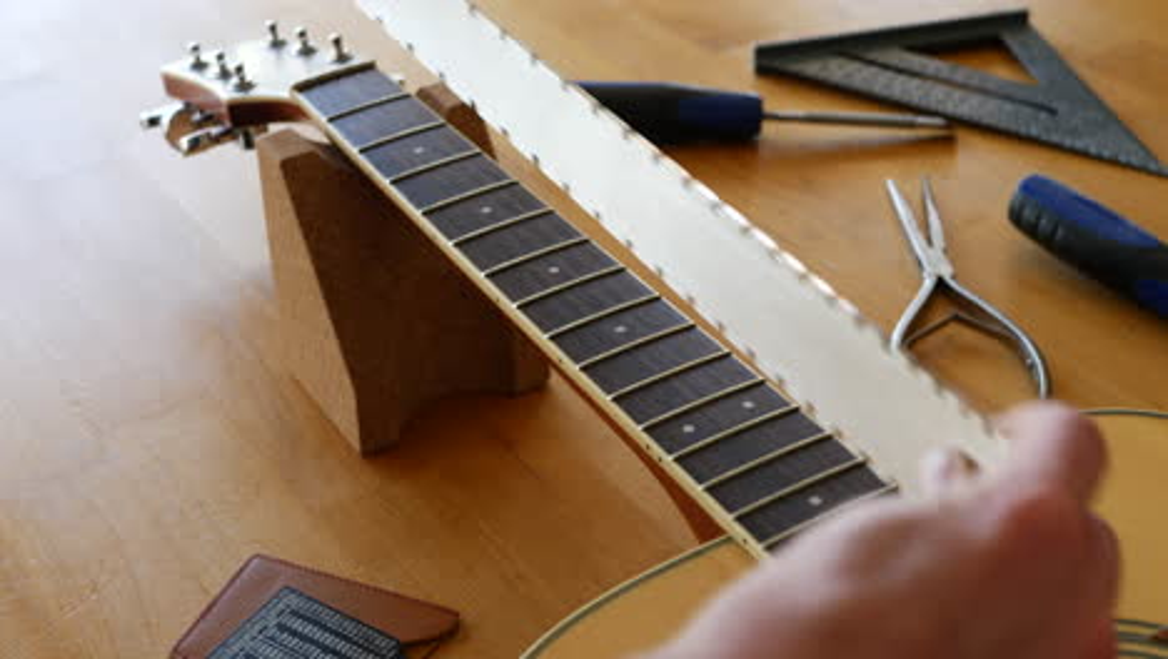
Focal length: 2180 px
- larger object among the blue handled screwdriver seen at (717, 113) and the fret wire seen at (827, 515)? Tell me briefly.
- The blue handled screwdriver.
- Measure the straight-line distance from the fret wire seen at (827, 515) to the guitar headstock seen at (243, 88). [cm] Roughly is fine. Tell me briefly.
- Close to 43cm.
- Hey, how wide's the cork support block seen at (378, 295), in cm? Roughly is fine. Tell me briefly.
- 15cm wide.
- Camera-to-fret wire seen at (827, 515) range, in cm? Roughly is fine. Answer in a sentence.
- The camera is 79cm from the fret wire seen at (827, 515).
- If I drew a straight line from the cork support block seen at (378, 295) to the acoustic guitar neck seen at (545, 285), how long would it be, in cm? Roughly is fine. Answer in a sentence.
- They're about 17cm apart.
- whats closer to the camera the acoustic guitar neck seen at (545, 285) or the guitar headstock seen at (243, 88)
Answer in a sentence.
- The acoustic guitar neck is nearer.
